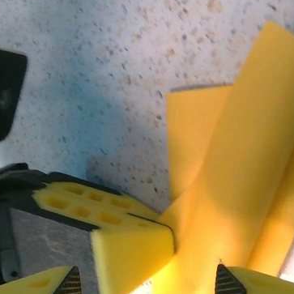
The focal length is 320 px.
Going straight from the surface at 158,36 to the paper plane at 264,153 covers 76 mm.
Of the paper plane at 264,153 and the surface at 158,36, the one in front from the camera's view is the paper plane at 264,153.
The z-distance from the camera to the surface at 225,9 is 126 mm.
From the lens, the surface at 121,125 is about 171 mm away.
